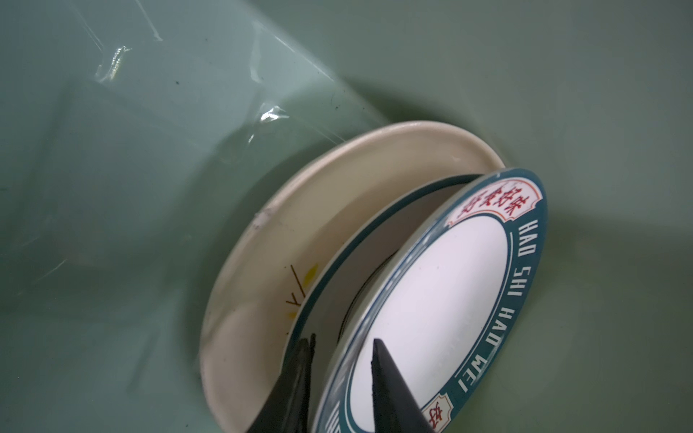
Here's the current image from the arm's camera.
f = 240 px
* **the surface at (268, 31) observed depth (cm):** 10.6
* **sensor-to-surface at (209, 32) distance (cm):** 9.8
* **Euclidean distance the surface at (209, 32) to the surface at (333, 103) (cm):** 5.8
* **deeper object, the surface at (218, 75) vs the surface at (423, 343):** surface at (423, 343)
